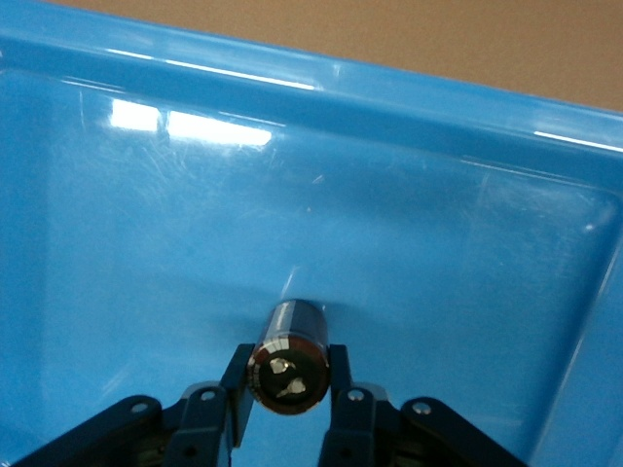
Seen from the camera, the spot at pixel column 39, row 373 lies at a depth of 7.7 inches.
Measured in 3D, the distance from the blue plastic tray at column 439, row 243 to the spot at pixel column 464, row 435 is 3.4 inches.
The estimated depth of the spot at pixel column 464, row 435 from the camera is 3.8 inches.
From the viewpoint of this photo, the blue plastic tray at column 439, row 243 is 6.5 inches away.
